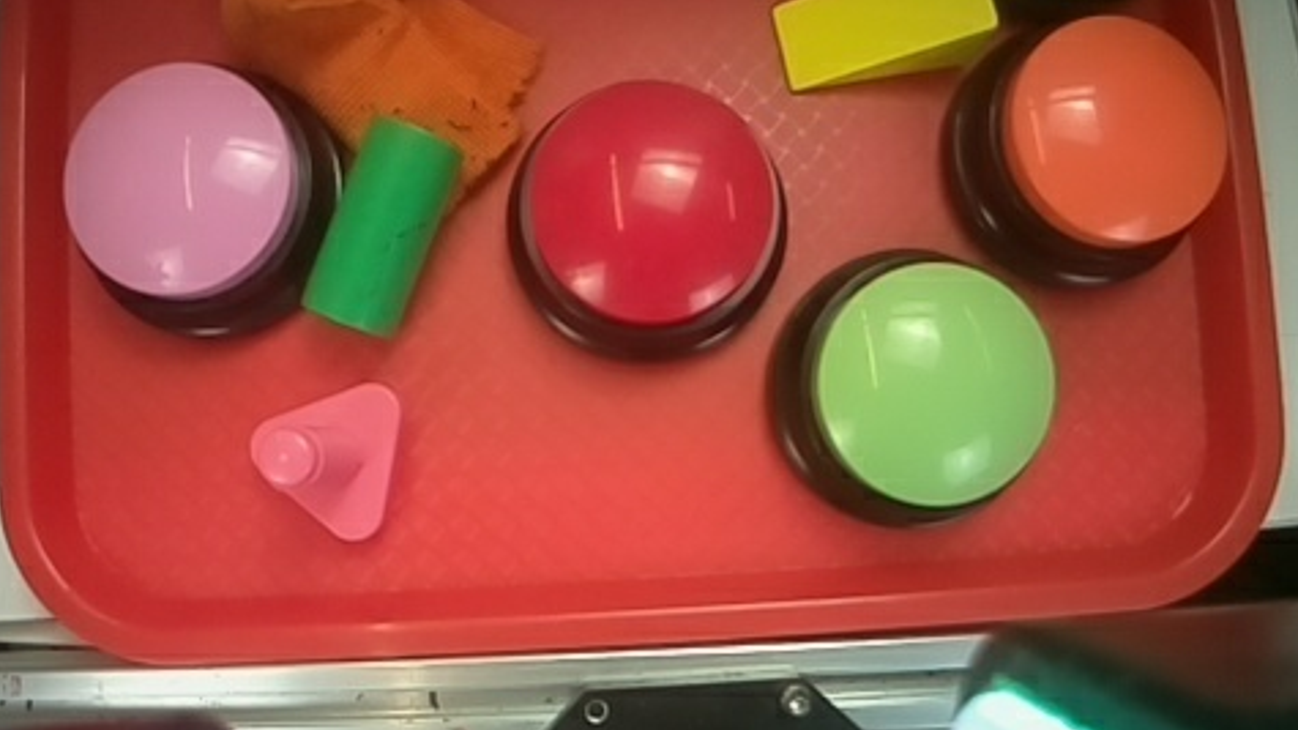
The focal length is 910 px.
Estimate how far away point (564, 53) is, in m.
0.30
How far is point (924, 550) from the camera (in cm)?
29.8
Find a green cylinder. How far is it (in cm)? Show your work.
Pixel: (383, 222)
Endpoints: (341, 327), (425, 131)
Apparent span = √((425 − 341)² + (327 − 131)²) = 213 px
Physical span ≈ 6.3 cm
Depth = focal length × physical span / apparent span = 910 × 6.3 / 213 = 26.9 cm
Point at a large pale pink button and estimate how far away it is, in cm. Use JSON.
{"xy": [192, 190], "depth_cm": 26.0}
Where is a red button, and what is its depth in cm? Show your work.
Pixel: (649, 211)
Endpoints: (647, 80), (647, 356)
Apparent span = 356 − 80 = 276 px
Physical span ≈ 8.3 cm
Depth = focal length × physical span / apparent span = 910 × 8.3 / 276 = 27.4 cm
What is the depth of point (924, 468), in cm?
27.0
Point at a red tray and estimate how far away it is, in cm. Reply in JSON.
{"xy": [616, 556], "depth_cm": 29.4}
